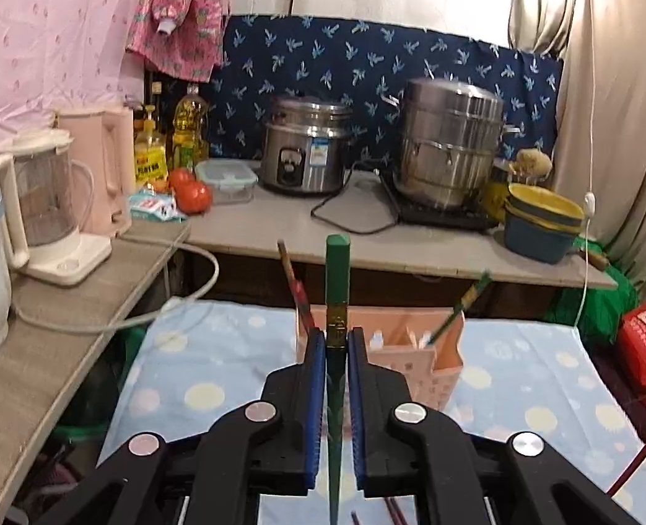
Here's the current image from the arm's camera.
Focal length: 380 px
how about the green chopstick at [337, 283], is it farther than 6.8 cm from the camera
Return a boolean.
True
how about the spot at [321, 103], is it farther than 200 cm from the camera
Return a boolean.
False
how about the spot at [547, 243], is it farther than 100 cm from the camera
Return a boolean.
False
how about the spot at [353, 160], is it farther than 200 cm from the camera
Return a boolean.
False
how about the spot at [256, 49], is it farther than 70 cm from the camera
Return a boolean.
True
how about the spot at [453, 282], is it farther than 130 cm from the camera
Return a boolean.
False
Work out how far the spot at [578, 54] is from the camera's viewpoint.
87.1 cm.
